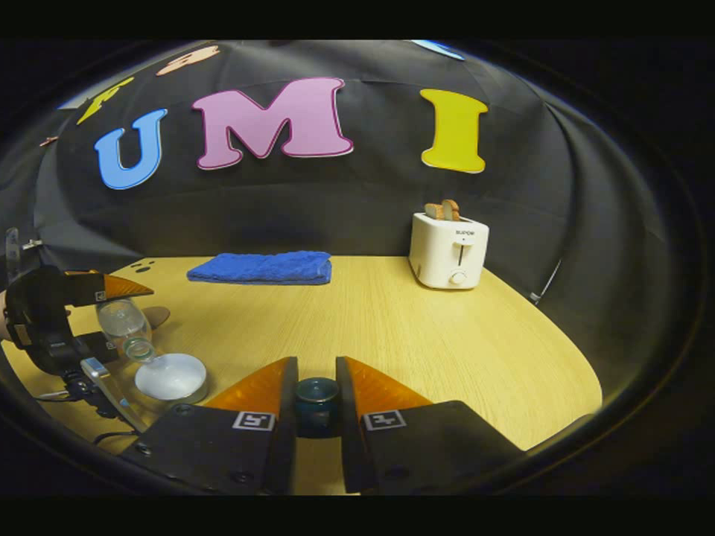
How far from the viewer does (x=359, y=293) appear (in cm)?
42.1

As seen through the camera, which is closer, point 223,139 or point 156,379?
point 156,379

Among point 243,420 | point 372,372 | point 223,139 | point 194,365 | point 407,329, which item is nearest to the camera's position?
point 243,420

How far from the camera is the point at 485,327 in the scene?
316 mm

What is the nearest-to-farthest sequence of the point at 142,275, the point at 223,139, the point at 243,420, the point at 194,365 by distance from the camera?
the point at 243,420 → the point at 194,365 → the point at 223,139 → the point at 142,275

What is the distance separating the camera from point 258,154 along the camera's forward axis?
0.414 metres

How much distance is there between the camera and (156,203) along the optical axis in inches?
17.30

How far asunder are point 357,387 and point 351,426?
34 mm

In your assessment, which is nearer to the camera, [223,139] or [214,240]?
[223,139]

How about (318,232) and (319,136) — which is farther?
(318,232)

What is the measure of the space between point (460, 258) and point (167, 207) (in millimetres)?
783

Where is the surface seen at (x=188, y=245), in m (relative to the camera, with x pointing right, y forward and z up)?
(-0.525, 0.560, 0.097)

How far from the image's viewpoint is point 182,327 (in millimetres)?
274

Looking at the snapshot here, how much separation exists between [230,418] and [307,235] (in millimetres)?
558

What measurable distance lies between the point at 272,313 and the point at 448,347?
28.1 cm

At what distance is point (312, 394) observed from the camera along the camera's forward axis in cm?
9.6

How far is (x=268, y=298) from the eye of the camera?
0.390 m

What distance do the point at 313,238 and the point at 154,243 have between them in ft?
1.895

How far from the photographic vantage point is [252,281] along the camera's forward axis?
458 mm

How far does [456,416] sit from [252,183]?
0.585 metres

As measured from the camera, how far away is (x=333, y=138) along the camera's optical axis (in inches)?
16.26

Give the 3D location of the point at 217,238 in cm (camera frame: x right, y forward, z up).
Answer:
(-39.8, 55.9, 10.7)

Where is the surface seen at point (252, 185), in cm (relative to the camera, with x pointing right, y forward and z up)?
(-24.5, 47.3, 23.7)
